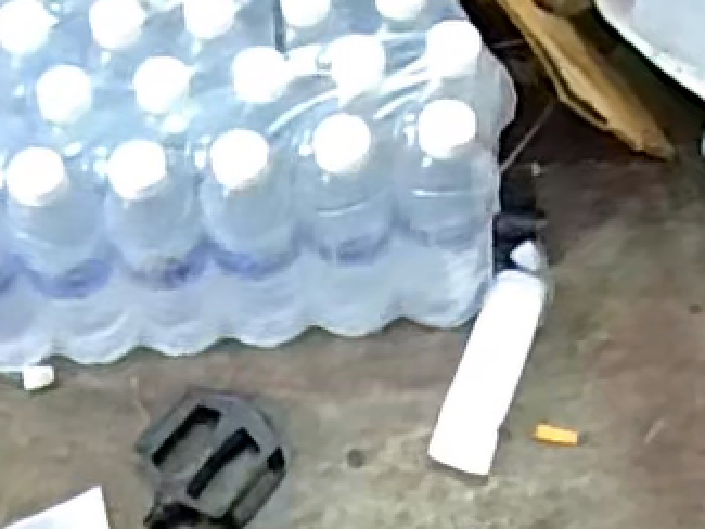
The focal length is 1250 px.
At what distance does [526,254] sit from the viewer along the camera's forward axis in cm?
94.7

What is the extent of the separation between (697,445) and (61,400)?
1.479ft

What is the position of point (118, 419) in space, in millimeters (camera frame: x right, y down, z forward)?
(-167, 111, 889)

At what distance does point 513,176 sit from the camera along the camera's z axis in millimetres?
998

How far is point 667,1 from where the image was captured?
1042mm

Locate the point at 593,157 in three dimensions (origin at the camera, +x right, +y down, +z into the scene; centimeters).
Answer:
(18.9, -8.5, 100.3)

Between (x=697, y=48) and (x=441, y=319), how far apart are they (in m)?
0.289

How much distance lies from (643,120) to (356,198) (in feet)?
0.959

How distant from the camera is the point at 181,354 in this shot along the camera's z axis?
91.0 centimetres

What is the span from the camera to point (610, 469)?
86.4cm

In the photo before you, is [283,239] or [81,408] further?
[81,408]

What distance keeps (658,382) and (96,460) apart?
39.8 centimetres

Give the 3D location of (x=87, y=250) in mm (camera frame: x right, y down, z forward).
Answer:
(-169, -9, 793)

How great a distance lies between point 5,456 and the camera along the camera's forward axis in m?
0.882

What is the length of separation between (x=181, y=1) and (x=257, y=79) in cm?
7.5

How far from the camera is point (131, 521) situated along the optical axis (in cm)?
85.1

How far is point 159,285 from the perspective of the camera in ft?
2.689

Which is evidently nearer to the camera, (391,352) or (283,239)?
(283,239)

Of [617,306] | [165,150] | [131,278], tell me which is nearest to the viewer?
[165,150]

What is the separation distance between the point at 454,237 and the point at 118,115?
0.233 metres

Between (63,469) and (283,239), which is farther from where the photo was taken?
(63,469)

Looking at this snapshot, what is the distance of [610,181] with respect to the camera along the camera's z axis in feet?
3.293

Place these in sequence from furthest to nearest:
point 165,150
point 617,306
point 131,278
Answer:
point 617,306 → point 131,278 → point 165,150
